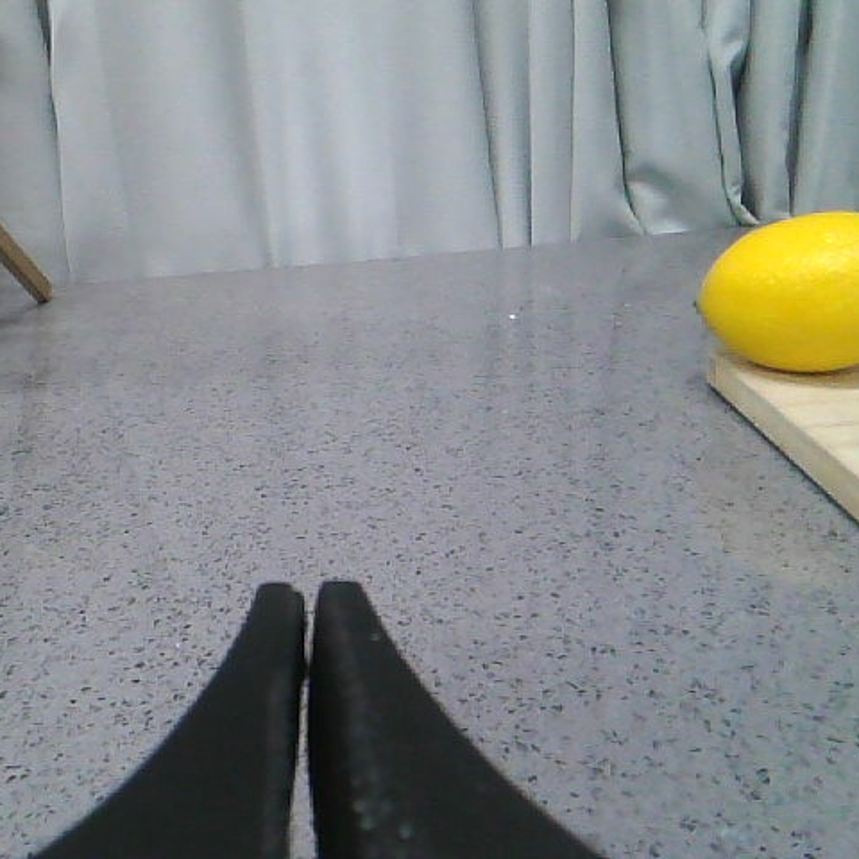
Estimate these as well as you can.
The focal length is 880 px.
**Question:** Left or right of the gripper: the lemon? Tell me briefly.
**Answer:** The lemon? right.

